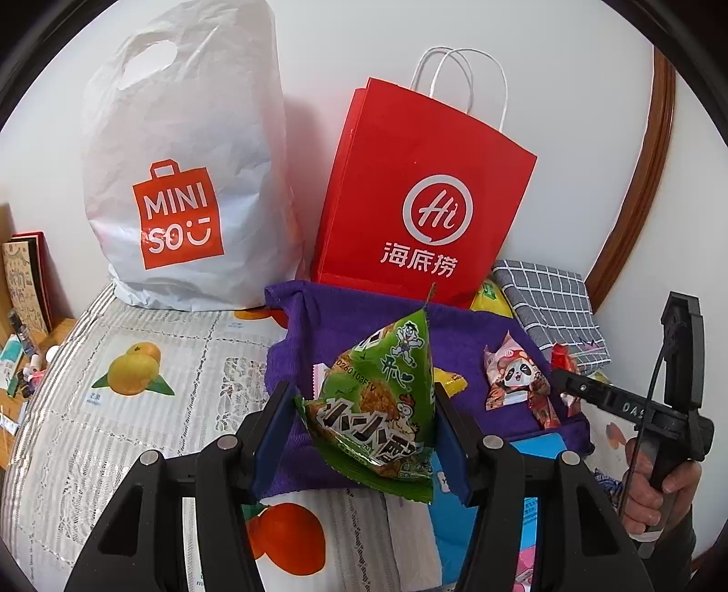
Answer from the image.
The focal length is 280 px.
| point (x=428, y=104) z-depth | 210 mm |
| excess range of the purple towel near (x=364, y=314) relative to the red paper bag near (x=423, y=201) | 57 mm |
| Euclidean the red paper bag near (x=423, y=201)–the purple towel near (x=364, y=314) | 148 mm |
| the white plastic bag near (x=182, y=160) distance from lens | 171 mm |
| closer one (point (x=447, y=334), the panda pack near (x=518, y=378)) | the panda pack near (x=518, y=378) |
| closest between the green snack pack near (x=382, y=401) and point (x=527, y=157) | the green snack pack near (x=382, y=401) |
| spatial distance the green snack pack near (x=382, y=401) to the white plastic bag near (x=182, y=160) | 235 mm |
